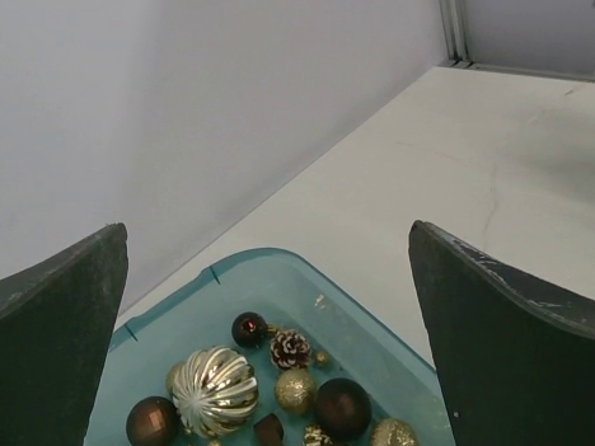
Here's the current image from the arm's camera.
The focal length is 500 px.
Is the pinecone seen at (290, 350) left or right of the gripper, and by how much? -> Right by 0.018 m
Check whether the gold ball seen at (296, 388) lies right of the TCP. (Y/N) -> Y
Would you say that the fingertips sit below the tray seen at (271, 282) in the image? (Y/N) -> N
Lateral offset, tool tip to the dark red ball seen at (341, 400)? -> Right by 0.056 m
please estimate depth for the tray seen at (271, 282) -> 0.510 m
